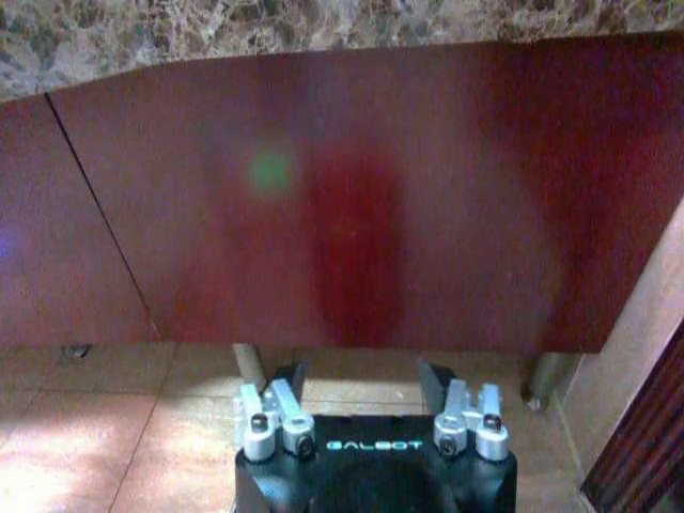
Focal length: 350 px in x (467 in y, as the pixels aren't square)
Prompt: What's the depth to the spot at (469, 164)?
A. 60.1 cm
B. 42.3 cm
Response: B

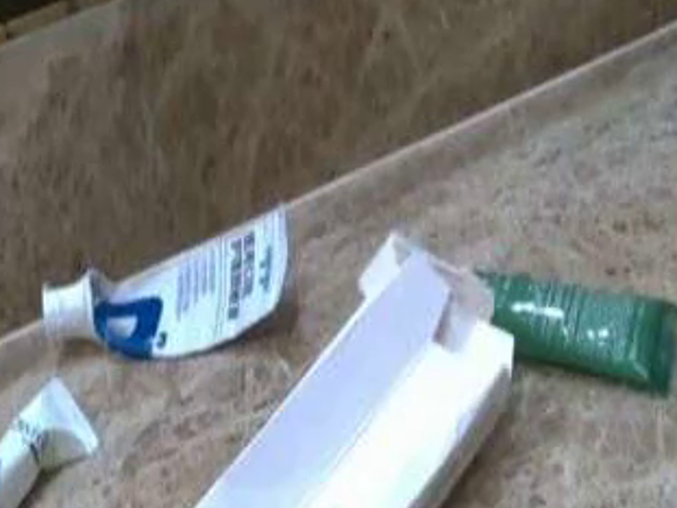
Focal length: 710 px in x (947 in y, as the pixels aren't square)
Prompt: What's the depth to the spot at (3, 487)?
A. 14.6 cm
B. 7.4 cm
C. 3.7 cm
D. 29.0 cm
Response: D

